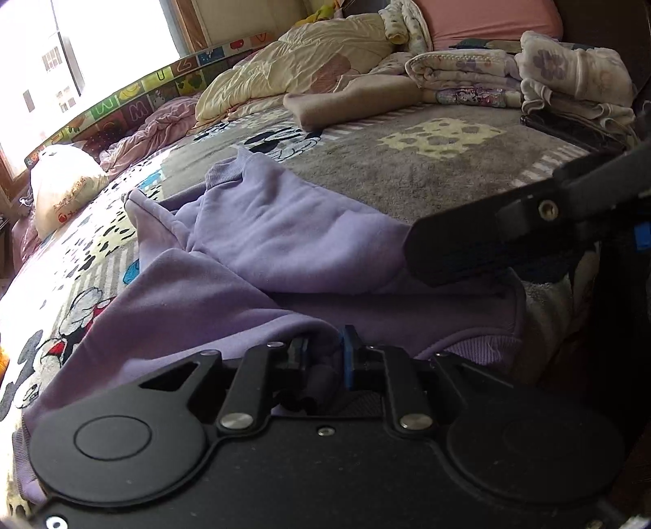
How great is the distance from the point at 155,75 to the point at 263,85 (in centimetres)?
95.8

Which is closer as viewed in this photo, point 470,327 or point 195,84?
point 470,327

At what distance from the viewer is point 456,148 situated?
0.325 m

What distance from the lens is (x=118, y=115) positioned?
1.295 metres

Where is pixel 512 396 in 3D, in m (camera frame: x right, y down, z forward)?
(0.048, 0.035, 0.062)

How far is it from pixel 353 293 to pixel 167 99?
1858mm

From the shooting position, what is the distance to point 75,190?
0.828 meters

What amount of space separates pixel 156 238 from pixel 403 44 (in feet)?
3.758

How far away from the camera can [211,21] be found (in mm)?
1324

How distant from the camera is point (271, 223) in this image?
24.2cm

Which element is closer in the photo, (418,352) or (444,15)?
(418,352)

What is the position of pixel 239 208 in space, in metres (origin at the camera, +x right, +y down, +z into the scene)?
(-0.088, -0.054, 0.295)

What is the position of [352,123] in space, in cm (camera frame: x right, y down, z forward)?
(4.7, -25.4, 51.7)

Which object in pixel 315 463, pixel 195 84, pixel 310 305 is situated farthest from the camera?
pixel 195 84

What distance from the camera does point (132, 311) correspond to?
0.162 meters

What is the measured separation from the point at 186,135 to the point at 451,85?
3.742ft

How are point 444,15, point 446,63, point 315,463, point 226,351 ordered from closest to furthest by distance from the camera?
point 315,463 < point 226,351 < point 446,63 < point 444,15

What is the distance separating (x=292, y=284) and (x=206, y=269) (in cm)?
5.6

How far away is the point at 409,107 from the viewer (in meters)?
0.527

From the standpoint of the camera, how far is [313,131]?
533mm

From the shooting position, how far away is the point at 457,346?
14.7 centimetres

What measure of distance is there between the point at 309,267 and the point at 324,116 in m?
0.431

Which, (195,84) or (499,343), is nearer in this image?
(499,343)
